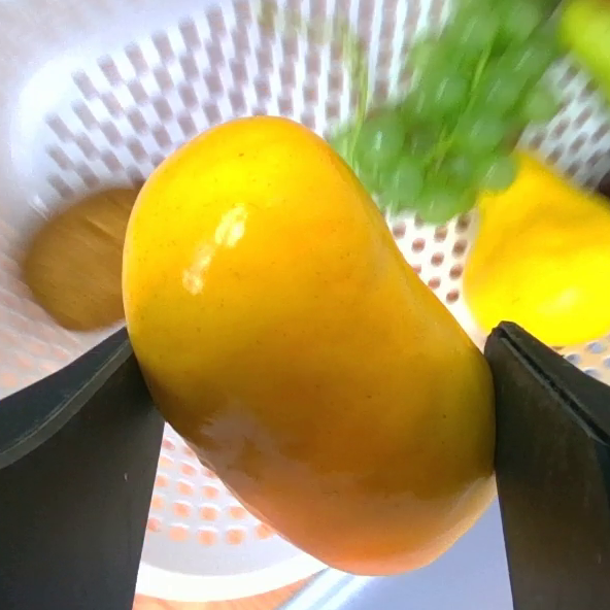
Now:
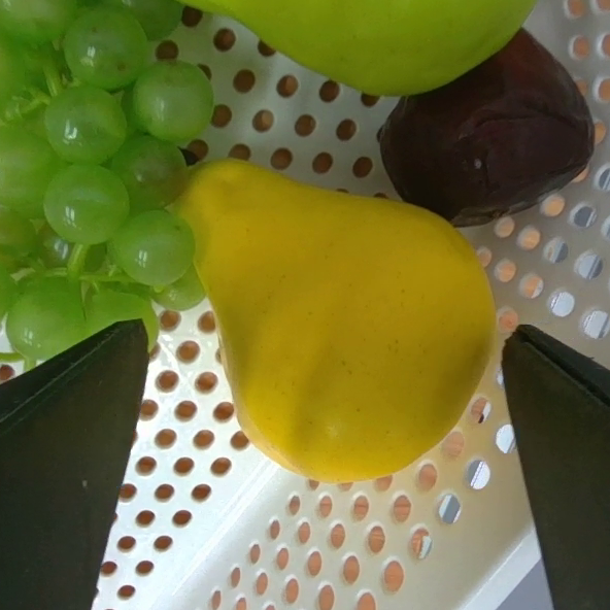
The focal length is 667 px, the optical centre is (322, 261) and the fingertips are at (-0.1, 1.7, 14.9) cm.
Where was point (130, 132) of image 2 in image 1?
[515, 103]
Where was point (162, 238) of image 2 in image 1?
[504, 169]
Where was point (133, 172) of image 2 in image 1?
[508, 128]
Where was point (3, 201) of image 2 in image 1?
[432, 102]
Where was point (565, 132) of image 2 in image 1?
out of view
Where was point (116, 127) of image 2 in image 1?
[512, 101]
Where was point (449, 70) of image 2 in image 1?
out of view
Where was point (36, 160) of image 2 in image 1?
[461, 91]
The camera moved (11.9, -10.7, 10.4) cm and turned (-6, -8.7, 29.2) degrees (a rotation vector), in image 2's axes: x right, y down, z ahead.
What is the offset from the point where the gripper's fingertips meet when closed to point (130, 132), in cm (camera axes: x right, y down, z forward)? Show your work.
In image 1: (515, 103)
Lens distortion: small
Without the rotation = (515, 103) rotated by (6, 8.7, -29.2) degrees = (504, -88)
Disparity in x = 504 - 130 = 374 px
Pixels from centre = 504 - 322 = 182 px
Depth = (focal length × move right - pixels from centre × move ahead) / disparity = (667 × 11.9 - 182 × 10.4) / 374 = (7937.3 - 1892.8) / 374 = 6044.5 / 374 = 16.2 cm
Right of the camera = (x - centre x) × depth / focal length = (130 - 322) × 16.2 / 667 = -4.7 cm
Down from the camera = (y - centre y) × depth / focal length = (132 - 261) × 16.2 / 667 = -3.1 cm
Offset = (right, down, depth) - fingertips = (-4.7, -3.1, 16.2) - (-0.1, 1.7, 14.9) = (-4.6, -4.8, 1.3) cm
Between the fingers? no
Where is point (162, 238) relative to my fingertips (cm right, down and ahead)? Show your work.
In image 1: (504, 169)
Lens distortion: small
Without the rotation = (504, 169) rotated by (6, 8.7, -29.2) degrees = (527, -17)
Disparity in x = 527 - 162 = 365 px
Pixels from centre = 527 - 322 = 205 px
Depth = (focal length × move right - pixels from centre × move ahead) / disparity = (667 × 11.9 - 205 × 10.4) / 365 = (7937.3 - 2132) / 365 = 5805.3 / 365 = 15.9 cm
Right of the camera = (x - centre x) × depth / focal length = (162 - 322) × 15.9 / 667 = -3.8 cm
Down from the camera = (y - centre y) × depth / focal length = (238 - 261) × 15.9 / 667 = -0.5 cm
Offset = (right, down, depth) - fingertips = (-3.8, -0.5, 15.9) - (-0.1, 1.7, 14.9) = (-3.7, -2.2, 1.0) cm
Between the fingers? no
